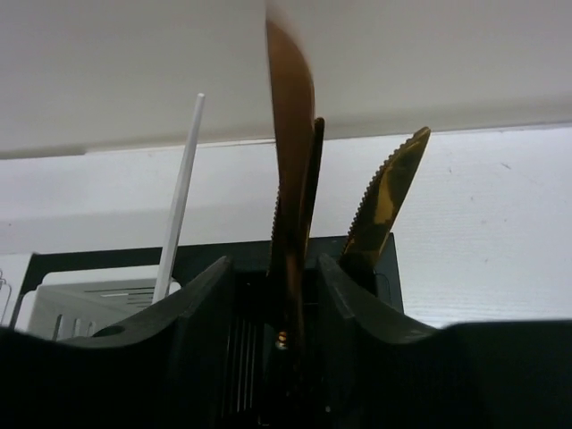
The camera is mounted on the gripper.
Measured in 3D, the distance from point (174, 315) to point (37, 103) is 340 mm.
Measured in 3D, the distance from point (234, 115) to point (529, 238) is 268 mm.
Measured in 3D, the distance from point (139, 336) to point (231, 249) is 100 mm.
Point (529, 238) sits 268 mm from the camera.
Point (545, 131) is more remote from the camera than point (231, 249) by 133 mm.
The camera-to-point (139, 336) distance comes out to 68 mm.
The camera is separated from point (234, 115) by 332 mm.
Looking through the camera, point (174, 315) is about 85 mm away.
